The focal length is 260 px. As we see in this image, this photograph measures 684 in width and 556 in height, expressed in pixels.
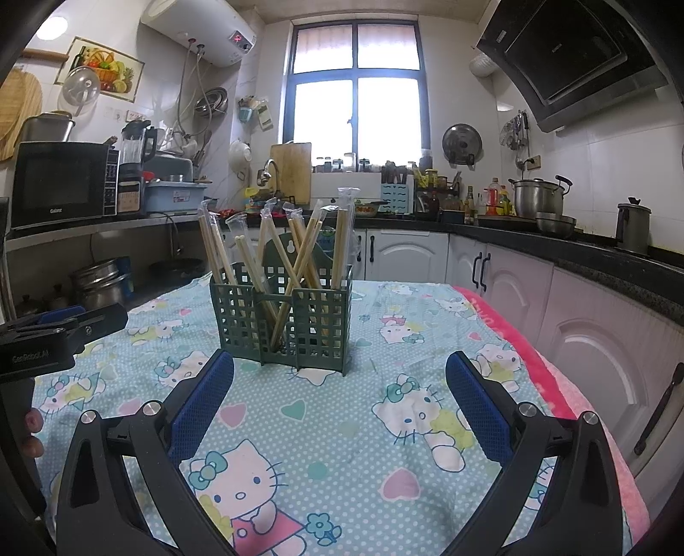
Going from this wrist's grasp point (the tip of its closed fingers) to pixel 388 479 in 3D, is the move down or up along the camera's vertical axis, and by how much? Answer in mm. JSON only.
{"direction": "down", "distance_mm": 114}

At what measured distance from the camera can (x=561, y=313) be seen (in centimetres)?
35.9

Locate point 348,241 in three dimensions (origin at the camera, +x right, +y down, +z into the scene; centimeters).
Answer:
(0.8, -4.0, 26.7)

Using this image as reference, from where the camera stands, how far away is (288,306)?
302 millimetres

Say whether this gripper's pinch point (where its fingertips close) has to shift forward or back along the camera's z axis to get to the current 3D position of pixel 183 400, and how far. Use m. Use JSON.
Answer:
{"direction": "back", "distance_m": 0.061}

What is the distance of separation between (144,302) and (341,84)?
203.4 centimetres

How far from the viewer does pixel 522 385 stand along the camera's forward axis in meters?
0.247

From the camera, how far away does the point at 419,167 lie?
1.670 metres

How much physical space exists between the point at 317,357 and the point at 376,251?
1.000 metres

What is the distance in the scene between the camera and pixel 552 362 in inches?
14.34

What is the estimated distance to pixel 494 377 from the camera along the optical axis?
0.276m

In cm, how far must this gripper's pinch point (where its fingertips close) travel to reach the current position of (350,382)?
18.0

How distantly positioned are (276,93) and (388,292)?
1.918 m

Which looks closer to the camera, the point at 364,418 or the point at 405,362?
the point at 364,418

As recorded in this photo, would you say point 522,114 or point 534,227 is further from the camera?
point 522,114

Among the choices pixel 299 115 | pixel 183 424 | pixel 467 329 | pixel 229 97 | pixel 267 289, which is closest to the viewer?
pixel 183 424

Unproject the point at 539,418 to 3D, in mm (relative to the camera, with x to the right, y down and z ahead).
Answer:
(60, 42, 54)

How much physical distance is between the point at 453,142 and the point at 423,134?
0.255 m

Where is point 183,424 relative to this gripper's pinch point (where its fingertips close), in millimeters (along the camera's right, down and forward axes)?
(-49, 7, -68)

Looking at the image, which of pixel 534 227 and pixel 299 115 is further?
pixel 299 115

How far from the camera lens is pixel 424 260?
123.3 cm

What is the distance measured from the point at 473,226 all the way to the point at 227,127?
5.397ft

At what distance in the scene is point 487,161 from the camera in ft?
4.945

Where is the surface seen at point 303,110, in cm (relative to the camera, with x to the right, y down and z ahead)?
(-29.5, -137.2, 178.0)

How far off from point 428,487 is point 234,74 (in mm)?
2211

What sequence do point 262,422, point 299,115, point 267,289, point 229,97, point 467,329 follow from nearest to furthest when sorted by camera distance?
point 262,422, point 267,289, point 467,329, point 229,97, point 299,115

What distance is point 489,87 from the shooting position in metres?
1.363
